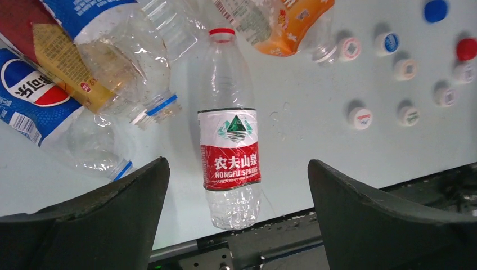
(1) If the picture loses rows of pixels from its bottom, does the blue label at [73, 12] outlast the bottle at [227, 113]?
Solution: yes
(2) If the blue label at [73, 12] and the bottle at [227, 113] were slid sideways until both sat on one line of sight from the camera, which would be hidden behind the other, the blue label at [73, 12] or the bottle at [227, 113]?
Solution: the bottle
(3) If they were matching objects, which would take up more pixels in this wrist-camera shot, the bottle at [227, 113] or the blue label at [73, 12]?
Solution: the blue label
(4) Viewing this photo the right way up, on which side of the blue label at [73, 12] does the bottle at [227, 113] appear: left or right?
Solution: right
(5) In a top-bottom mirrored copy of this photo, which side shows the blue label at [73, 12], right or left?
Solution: left
